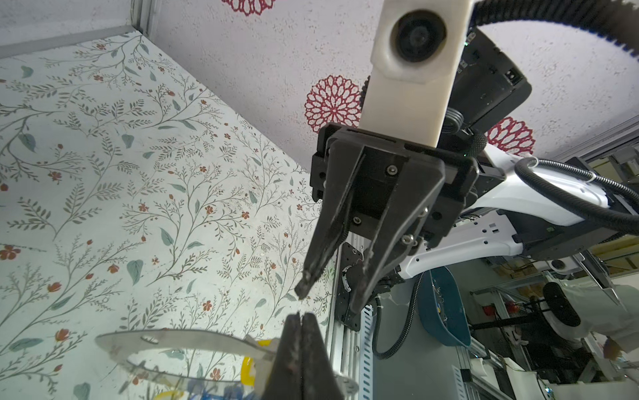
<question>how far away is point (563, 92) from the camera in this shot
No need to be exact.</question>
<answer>about 49 centimeters</answer>
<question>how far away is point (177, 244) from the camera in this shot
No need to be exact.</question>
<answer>about 38 centimeters</answer>
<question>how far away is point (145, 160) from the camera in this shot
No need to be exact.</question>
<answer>about 41 centimeters</answer>
